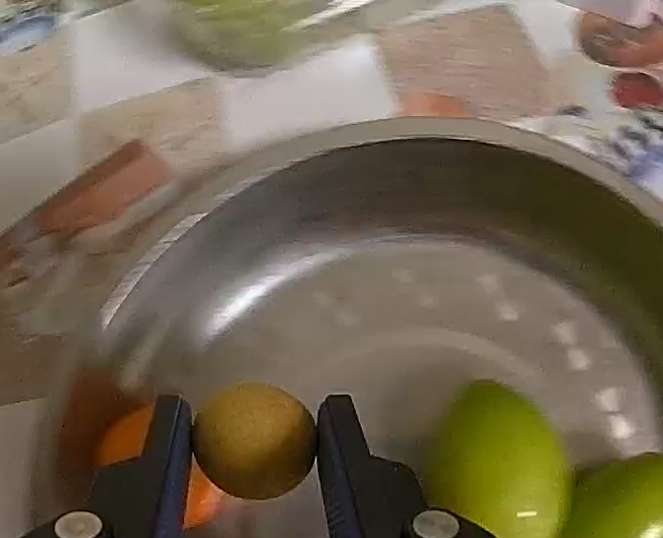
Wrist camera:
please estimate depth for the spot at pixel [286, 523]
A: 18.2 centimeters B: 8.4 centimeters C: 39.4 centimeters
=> A
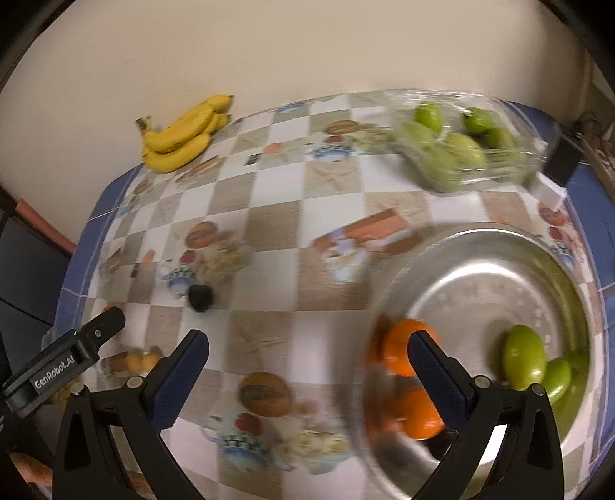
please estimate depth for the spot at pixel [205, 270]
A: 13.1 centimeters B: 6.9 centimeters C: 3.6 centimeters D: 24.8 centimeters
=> D
